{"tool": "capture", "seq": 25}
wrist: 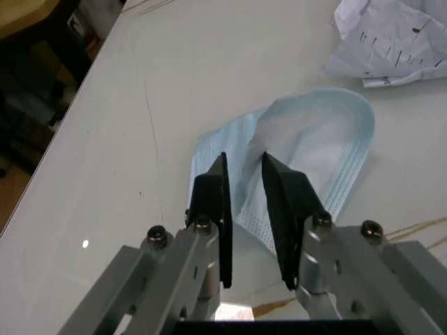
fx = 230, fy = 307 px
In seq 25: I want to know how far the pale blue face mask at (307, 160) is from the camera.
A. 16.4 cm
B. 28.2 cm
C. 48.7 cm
A
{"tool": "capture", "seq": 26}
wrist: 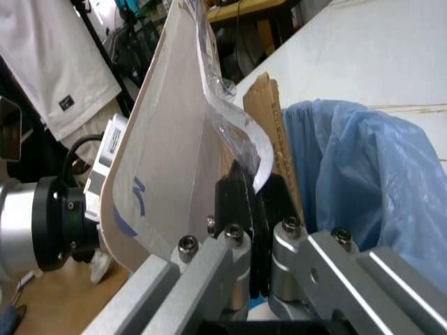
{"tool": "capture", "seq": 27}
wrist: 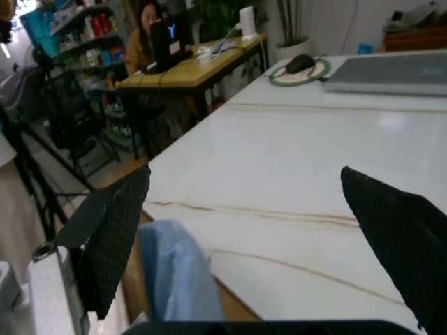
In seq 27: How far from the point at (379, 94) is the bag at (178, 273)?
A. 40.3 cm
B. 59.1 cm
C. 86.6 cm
B
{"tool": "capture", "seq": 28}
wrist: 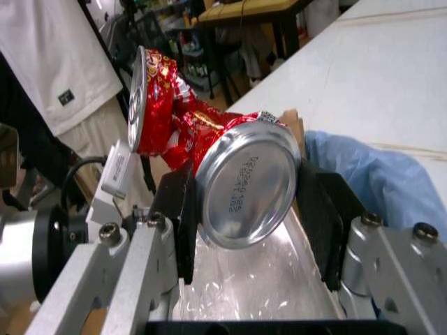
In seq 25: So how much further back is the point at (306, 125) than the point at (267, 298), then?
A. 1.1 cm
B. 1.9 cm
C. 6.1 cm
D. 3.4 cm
D
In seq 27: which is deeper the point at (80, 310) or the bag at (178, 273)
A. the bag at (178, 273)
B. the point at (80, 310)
A
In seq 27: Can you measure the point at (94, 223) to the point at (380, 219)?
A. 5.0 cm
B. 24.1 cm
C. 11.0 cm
C
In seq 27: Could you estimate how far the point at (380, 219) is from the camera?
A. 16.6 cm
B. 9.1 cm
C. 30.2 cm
B
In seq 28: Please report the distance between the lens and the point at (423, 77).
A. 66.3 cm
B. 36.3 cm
B
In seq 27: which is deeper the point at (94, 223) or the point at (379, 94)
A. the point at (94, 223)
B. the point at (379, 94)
B
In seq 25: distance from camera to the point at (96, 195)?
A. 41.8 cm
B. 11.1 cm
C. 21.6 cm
C
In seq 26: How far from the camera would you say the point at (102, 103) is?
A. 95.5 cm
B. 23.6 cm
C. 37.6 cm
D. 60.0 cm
A
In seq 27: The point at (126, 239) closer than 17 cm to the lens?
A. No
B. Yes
B
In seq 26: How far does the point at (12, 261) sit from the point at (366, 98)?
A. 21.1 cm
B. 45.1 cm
B
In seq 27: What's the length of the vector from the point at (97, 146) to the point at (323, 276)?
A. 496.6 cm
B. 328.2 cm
B
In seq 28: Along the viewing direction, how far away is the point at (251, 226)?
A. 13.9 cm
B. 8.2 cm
A
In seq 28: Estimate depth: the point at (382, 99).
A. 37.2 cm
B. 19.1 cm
A
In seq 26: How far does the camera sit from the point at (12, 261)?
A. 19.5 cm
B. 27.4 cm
A
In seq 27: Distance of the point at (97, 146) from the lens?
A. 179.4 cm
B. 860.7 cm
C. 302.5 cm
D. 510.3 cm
C
